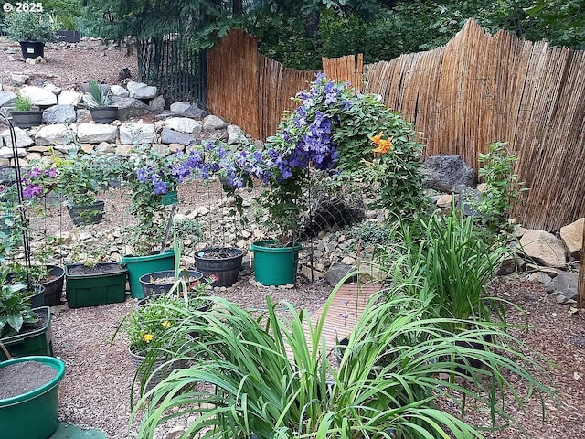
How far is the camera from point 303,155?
370cm

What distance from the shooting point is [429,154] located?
216 inches

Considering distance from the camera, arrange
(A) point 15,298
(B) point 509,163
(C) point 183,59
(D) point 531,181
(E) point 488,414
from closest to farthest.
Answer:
1. (E) point 488,414
2. (A) point 15,298
3. (B) point 509,163
4. (D) point 531,181
5. (C) point 183,59

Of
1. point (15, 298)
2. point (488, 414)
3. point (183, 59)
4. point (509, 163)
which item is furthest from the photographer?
point (183, 59)

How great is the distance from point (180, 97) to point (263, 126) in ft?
6.08

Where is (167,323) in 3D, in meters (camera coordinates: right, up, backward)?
(-0.57, -0.47, -2.48)

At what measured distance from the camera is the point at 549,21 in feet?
9.97

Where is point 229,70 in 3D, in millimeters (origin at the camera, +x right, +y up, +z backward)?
(-968, 2297, -8438)

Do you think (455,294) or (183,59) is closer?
(455,294)

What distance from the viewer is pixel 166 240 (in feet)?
13.0

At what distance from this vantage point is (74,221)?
5387 millimetres

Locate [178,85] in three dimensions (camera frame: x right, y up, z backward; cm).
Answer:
(-188, 221, -902)

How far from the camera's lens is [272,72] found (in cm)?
773

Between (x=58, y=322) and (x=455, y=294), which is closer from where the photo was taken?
(x=455, y=294)

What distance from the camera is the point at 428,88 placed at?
17.6 ft

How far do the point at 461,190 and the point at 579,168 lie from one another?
39.7 inches

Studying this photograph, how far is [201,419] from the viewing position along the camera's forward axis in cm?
135

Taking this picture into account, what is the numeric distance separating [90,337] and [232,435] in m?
2.17

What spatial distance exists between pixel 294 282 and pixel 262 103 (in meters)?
4.52

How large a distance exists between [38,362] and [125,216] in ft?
12.2

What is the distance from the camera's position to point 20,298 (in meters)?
2.72

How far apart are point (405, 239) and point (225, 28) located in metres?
6.10

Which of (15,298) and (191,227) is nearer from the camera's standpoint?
(15,298)
